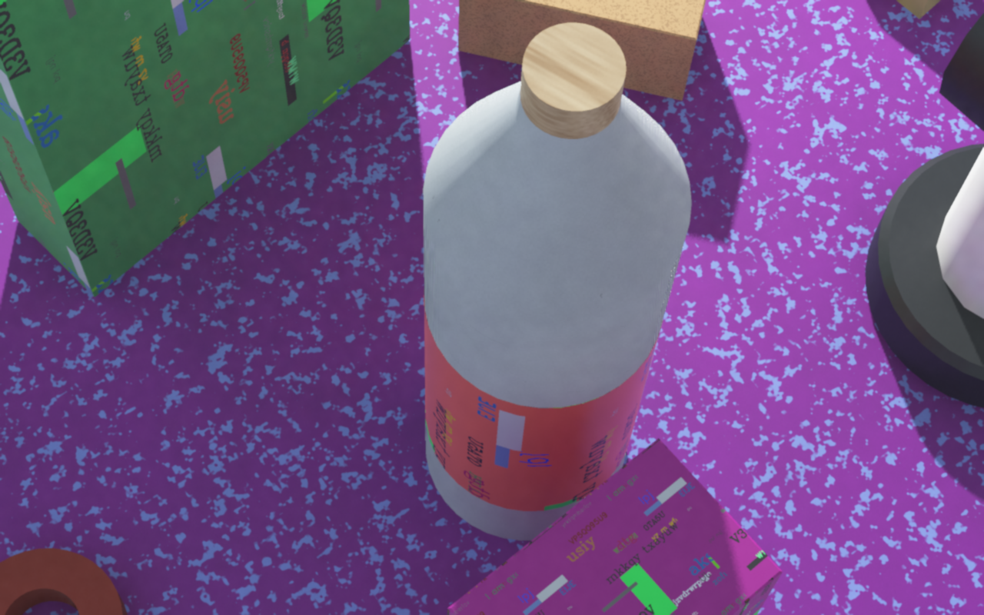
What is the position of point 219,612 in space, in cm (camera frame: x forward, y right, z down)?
(77.7, -11.5, 12.9)

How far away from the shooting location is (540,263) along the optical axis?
1.873 feet

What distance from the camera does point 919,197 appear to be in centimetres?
83.1

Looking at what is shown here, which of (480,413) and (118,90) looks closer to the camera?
(480,413)

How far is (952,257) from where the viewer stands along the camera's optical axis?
2.618 ft

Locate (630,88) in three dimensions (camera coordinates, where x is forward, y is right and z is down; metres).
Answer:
(0.890, 0.067, -0.106)

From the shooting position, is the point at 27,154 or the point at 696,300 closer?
the point at 27,154

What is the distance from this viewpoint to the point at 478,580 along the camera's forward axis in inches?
30.94

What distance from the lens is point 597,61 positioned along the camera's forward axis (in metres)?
0.53

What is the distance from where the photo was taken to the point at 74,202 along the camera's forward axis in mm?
763

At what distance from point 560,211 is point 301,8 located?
27.6 cm

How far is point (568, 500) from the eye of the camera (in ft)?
2.48

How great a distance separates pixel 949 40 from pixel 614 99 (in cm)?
43.1

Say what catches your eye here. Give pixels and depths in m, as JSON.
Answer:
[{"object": "bottle", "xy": [545, 283], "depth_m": 0.575}]

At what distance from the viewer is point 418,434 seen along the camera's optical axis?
0.81m

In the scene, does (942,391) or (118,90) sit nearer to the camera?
(118,90)

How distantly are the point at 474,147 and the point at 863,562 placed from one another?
320mm

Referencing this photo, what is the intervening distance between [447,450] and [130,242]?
18.9 cm
